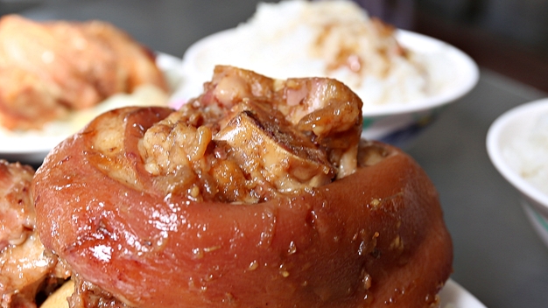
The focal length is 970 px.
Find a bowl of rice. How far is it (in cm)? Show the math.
Position in the image: (342, 56)
Edges: (195, 43), (471, 87)
Span in pixels = sqrt((471 - 195)**2 + (87 - 43)**2) = 279 px
Real span ~ 13.0 cm
Distance = focal length * real span / span in pixels = 970 * 13.0 / 279 = 45.2 cm
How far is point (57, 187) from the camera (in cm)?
26.6
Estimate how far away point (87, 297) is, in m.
0.27
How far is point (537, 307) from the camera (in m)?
0.36
